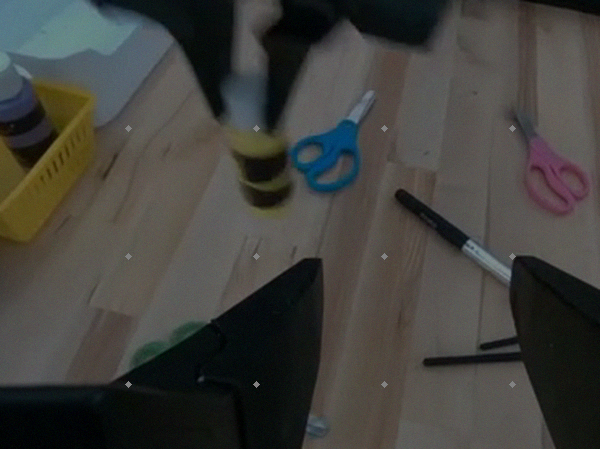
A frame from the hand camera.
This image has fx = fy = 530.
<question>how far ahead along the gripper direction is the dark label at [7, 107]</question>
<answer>~240 millimetres</answer>
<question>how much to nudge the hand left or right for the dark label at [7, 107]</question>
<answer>left: 254 millimetres</answer>
